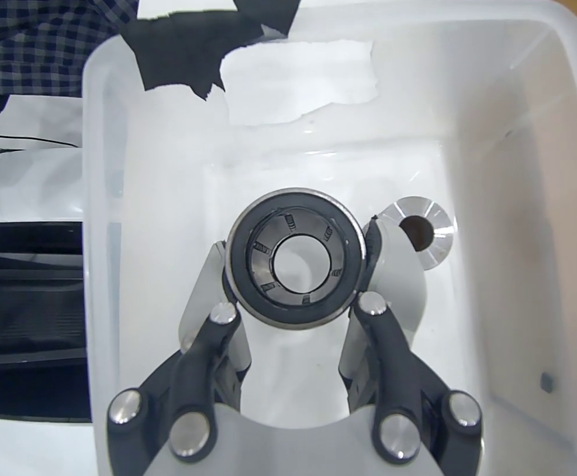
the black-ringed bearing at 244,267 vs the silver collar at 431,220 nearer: The black-ringed bearing.
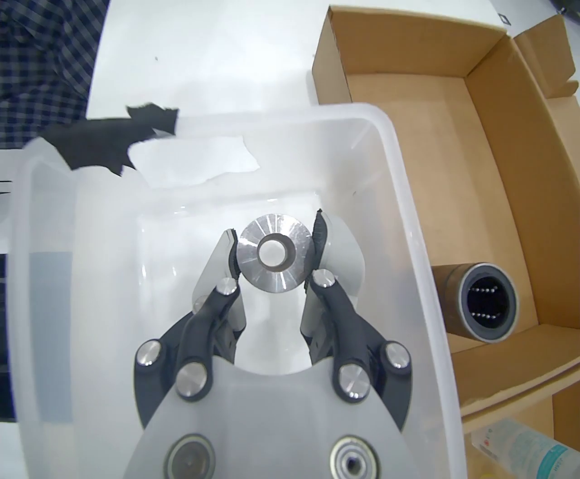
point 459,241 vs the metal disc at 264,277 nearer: The metal disc at 264,277.
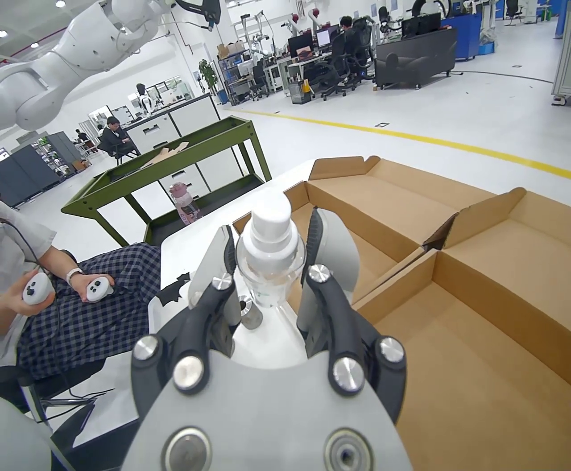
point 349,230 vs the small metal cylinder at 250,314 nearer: The small metal cylinder at 250,314.
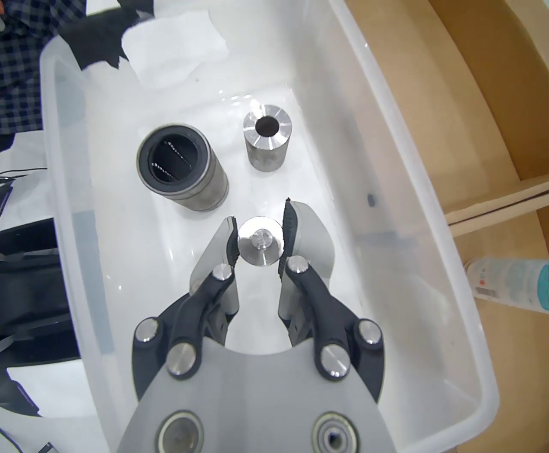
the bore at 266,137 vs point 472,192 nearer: The bore at 266,137.
